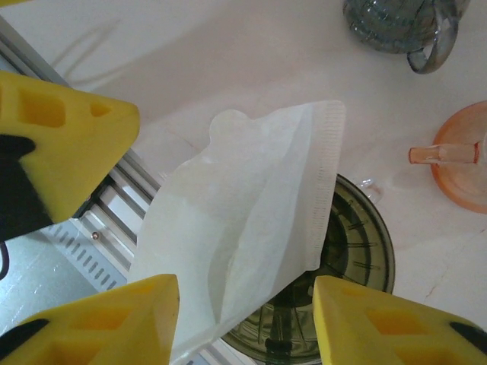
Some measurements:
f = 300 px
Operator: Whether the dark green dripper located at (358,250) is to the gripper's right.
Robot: Yes.
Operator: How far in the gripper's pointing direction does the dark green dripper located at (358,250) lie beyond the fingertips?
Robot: 6.0cm.
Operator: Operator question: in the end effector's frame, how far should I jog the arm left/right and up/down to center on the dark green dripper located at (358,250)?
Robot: 6.1cm to the right, 3.4cm down.
